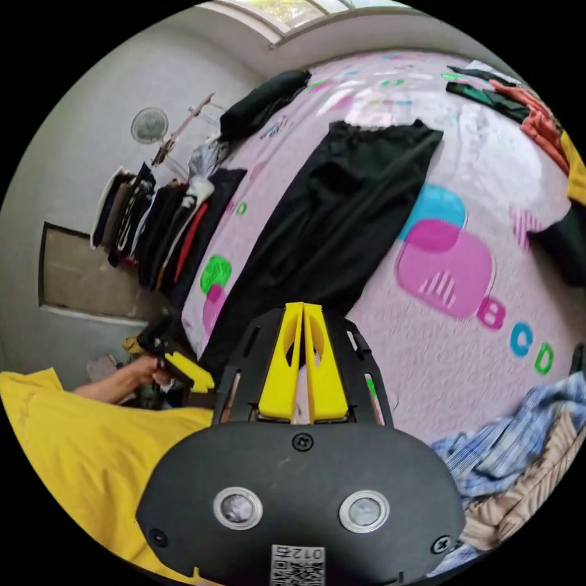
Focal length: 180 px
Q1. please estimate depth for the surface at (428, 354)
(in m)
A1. 0.17 m

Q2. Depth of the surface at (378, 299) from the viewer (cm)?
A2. 22 cm

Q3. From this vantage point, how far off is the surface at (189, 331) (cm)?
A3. 50 cm

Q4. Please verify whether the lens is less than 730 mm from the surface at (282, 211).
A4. yes

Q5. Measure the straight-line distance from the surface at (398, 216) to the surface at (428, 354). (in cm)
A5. 19 cm

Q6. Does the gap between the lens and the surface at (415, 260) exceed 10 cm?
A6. yes

